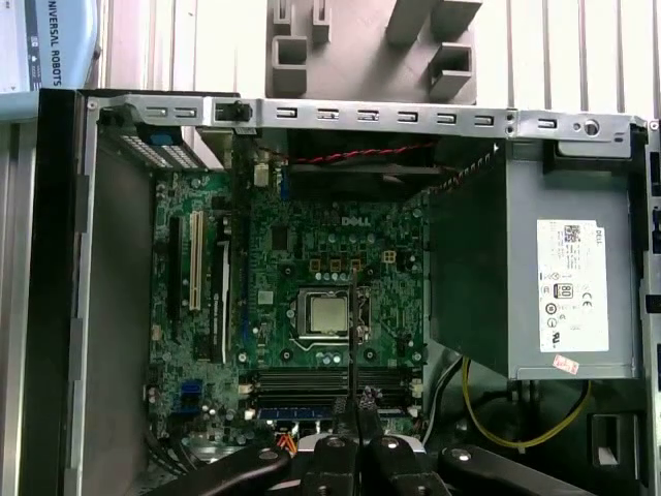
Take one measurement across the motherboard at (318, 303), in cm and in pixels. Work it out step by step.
Actual size: about 24.6 cm
Edges: (152, 296), (424, 308)
Apparent size = sqrt((424 - 152)^2 + (308 - 296)^2) = 272 px
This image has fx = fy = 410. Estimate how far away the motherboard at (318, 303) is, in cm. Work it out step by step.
Distance from the camera = focal length * actual size / apparent size = 410 * 24.6 / 272 = 37.1 cm
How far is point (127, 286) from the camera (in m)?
0.321
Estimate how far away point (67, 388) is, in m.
0.206
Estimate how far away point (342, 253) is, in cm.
37.6
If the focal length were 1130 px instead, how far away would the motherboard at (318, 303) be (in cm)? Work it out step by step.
Distance from the camera = focal length * actual size / apparent size = 1130 * 24.6 / 272 = 102.2 cm
